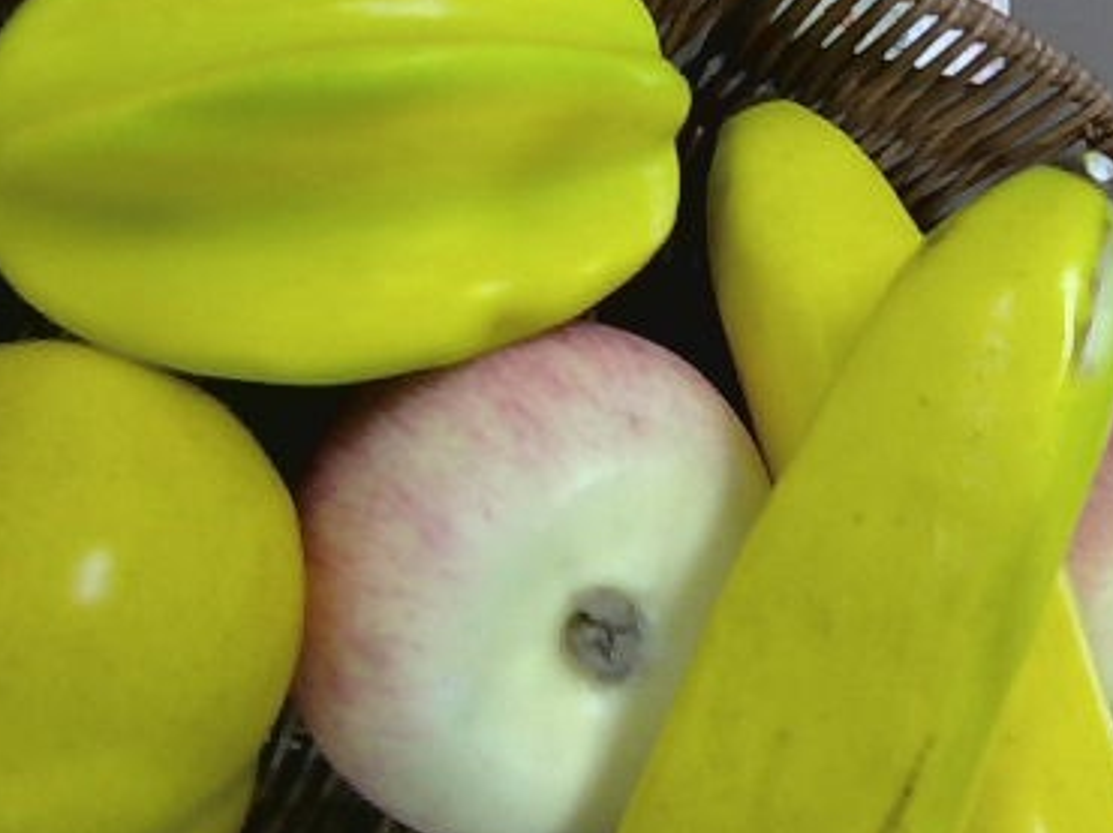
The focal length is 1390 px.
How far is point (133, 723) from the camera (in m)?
0.163
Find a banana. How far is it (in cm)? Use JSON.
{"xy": [804, 795], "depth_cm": 16.8}
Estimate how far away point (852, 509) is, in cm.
17.5
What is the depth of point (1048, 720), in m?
0.197
